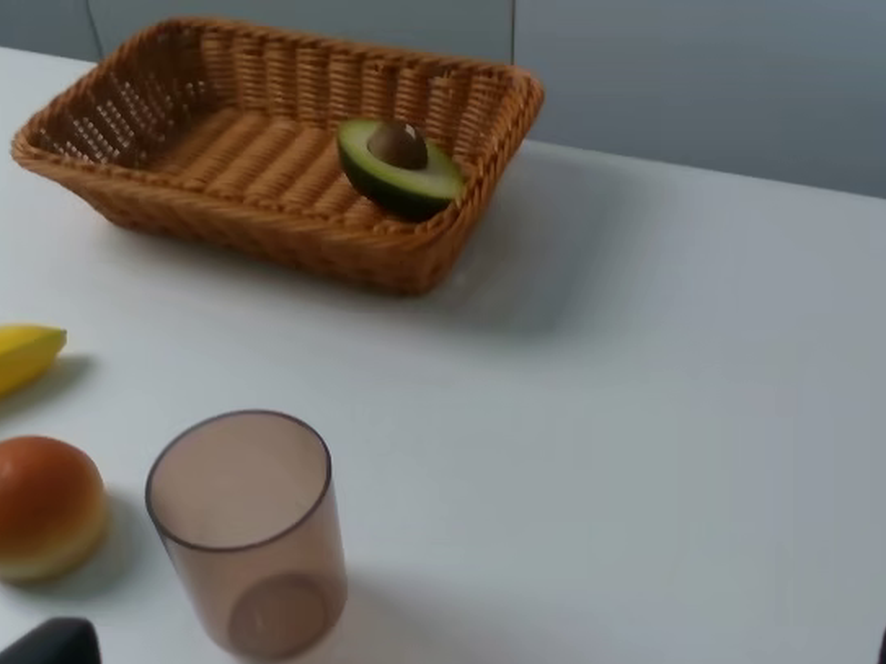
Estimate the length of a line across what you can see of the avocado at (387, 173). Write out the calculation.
True span ≈ 4.8 cm
Opposite edges: (369, 196), (420, 134)
Apparent span = √((420 - 369)² + (196 - 134)²) = 80 px
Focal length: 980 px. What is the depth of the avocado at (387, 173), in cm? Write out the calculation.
Depth = focal length · true span / apparent span = 980 · 4.8 / 80 = 58.8 cm
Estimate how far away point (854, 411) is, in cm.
51.2
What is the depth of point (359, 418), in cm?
51.5
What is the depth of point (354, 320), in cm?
56.7
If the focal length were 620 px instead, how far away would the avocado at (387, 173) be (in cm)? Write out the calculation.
Depth = focal length · true span / apparent span = 620 · 4.8 / 80 = 37.2 cm
